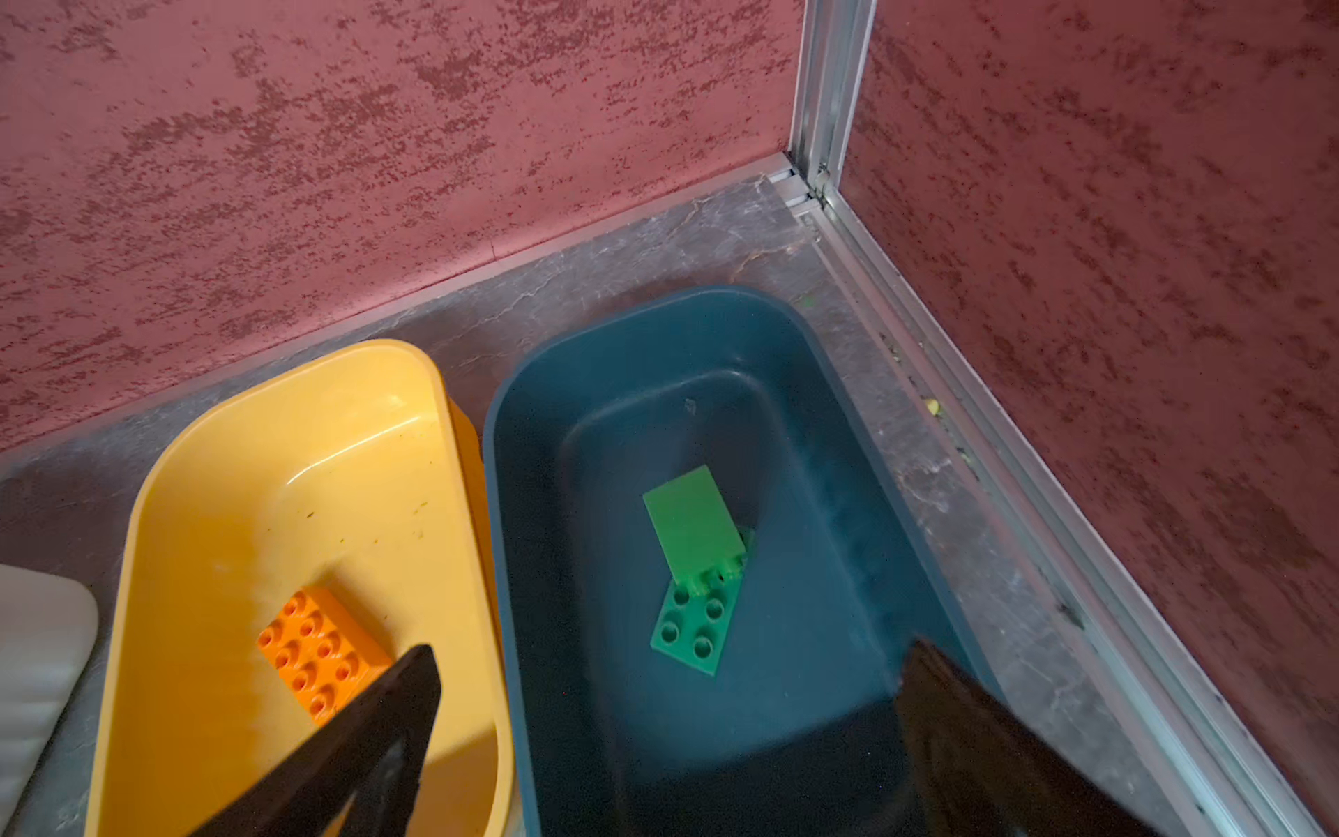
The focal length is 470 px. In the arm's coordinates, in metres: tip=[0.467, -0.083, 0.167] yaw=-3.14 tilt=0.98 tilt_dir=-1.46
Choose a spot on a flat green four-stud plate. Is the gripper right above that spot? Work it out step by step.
Flat green four-stud plate: pixel (692, 630)
Where the gripper would land: (707, 681)
Offset right in the picture ~ -0.005 m
Offset up in the picture ~ 0.019 m
Picture right, in the arm's axes = (cos(yaw), sin(yaw)) = (cos(-3.14), sin(-3.14)) = (-1.000, -0.002)
Picture up, in the arm's axes = (-sin(yaw), cos(yaw)) = (0.002, -1.000)
Move = offset right * picture right + offset up * picture up = -0.005 * (-1.000, -0.002) + 0.019 * (0.002, -1.000) = (0.005, -0.019) m
New position = tip + move = (0.467, -0.083) + (0.005, -0.019) = (0.472, -0.102) m
Distance to move = sqrt(0.005**2 + (-0.019)**2) = 0.01965 m
Lined up (within 0.02 m)? 0.01965 < 0.02, so yes
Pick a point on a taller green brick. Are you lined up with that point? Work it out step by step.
Taller green brick: pixel (689, 522)
Where the gripper would land: (707, 681)
Offset right in the picture ~ -0.001 m
Offset up in the picture ~ 0.055 m
Picture right, in the arm's axes = (cos(yaw), sin(yaw)) = (cos(-3.14), sin(-3.14)) = (-1.000, -0.002)
Picture up, in the arm's axes = (-sin(yaw), cos(yaw)) = (0.002, -1.000)
Move = offset right * picture right + offset up * picture up = -0.001 * (-1.000, -0.002) + 0.055 * (0.002, -1.000) = (0.001, -0.055) m
New position = tip + move = (0.467, -0.083) + (0.001, -0.055) = (0.468, -0.138) m
Distance to move = sqrt(0.001**2 + (-0.055)**2) = 0.055 m
Lined up (within 0.02 m)? 0.055 >= 0.02, so no
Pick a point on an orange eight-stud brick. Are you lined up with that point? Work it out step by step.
Orange eight-stud brick: pixel (319, 653)
Where the gripper would land: (707, 681)
Offset right in the picture ~ -0.188 m
Offset up in the picture ~ 0.012 m
Picture right, in the arm's axes = (cos(yaw), sin(yaw)) = (cos(-3.14), sin(-3.14)) = (-1.000, -0.002)
Picture up, in the arm's axes = (-sin(yaw), cos(yaw)) = (0.002, -1.000)
Move = offset right * picture right + offset up * picture up = -0.188 * (-1.000, -0.002) + 0.012 * (0.002, -1.000) = (0.188, -0.012) m
New position = tip + move = (0.467, -0.083) + (0.188, -0.012) = (0.655, -0.095) m
Distance to move = sqrt(0.188**2 + (-0.012)**2) = 0.188 m
Lined up (within 0.02 m)? 0.188 >= 0.02, so no
